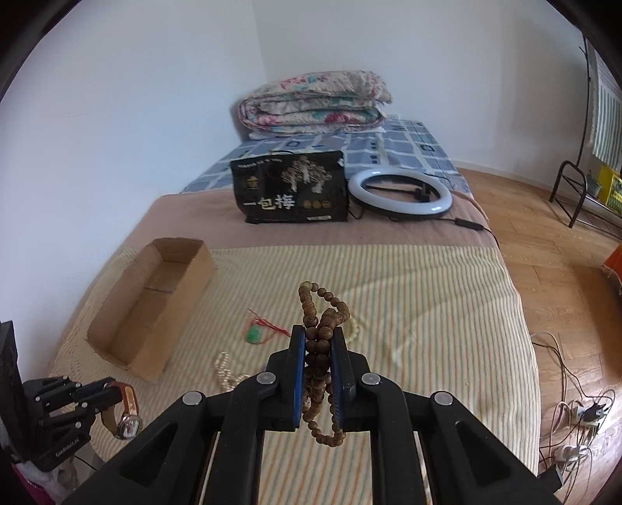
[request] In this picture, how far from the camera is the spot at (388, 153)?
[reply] 779 mm
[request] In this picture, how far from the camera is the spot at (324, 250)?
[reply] 421 mm
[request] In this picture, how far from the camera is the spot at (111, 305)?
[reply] 331 mm
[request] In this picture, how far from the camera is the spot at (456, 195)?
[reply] 524 mm
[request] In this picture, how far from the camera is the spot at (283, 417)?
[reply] 62 mm
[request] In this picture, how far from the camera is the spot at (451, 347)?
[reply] 269 mm
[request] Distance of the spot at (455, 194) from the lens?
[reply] 526 mm
